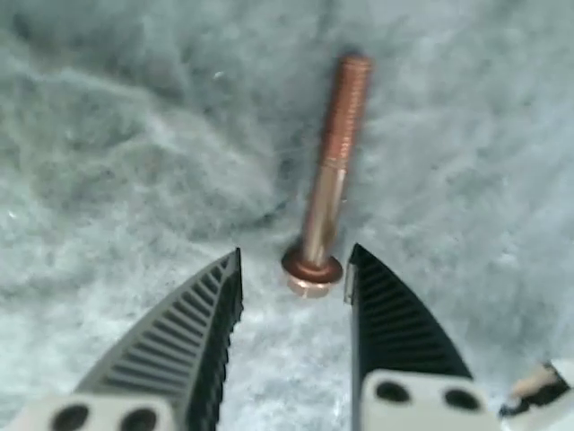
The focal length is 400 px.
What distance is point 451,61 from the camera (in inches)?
4.55

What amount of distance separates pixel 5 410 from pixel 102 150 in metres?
0.12

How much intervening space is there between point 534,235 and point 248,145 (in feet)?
0.39

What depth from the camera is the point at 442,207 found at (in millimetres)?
143

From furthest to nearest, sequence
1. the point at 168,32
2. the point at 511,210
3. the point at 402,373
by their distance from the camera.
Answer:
the point at 511,210 > the point at 168,32 > the point at 402,373

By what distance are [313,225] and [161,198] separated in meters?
0.05

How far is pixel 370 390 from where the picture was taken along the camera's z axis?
2.87 inches

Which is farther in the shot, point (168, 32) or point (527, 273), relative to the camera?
point (527, 273)

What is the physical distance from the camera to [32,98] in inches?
4.06

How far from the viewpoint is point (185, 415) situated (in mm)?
74

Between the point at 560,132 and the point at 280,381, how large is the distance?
0.473ft

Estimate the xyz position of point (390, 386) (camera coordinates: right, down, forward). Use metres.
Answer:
(0.019, 0.031, 0.074)

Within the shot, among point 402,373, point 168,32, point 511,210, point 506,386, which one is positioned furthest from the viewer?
point 506,386

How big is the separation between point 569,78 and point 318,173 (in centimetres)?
8.3

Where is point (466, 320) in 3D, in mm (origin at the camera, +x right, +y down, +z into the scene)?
(80, 45, 179)

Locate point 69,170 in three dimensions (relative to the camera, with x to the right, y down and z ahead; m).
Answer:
(-0.062, -0.014, 0.115)

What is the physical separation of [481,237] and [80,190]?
140 mm

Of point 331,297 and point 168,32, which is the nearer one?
point 168,32

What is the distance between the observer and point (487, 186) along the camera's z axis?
14.2 centimetres

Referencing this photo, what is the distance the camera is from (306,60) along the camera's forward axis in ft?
0.36

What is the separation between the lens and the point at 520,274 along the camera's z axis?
0.17m

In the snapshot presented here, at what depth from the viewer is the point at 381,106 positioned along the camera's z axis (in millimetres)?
120

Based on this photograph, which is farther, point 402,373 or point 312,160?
point 312,160
